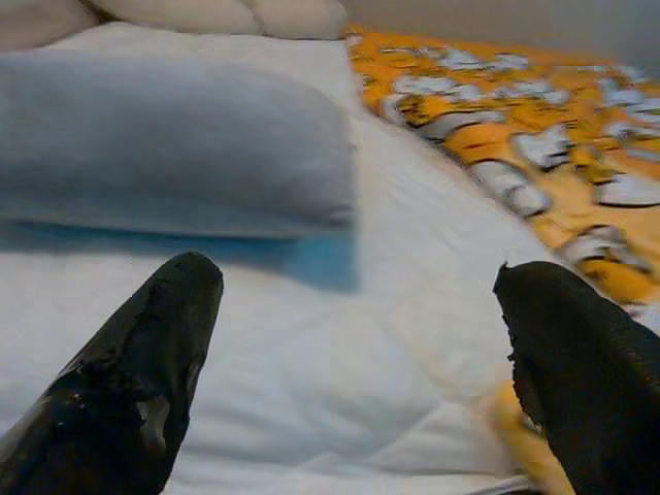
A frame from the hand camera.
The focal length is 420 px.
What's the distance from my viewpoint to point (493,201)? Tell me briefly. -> Around 54.6 centimetres.
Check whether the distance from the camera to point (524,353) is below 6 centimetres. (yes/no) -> no
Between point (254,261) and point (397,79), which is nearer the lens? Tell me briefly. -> Going with point (254,261).
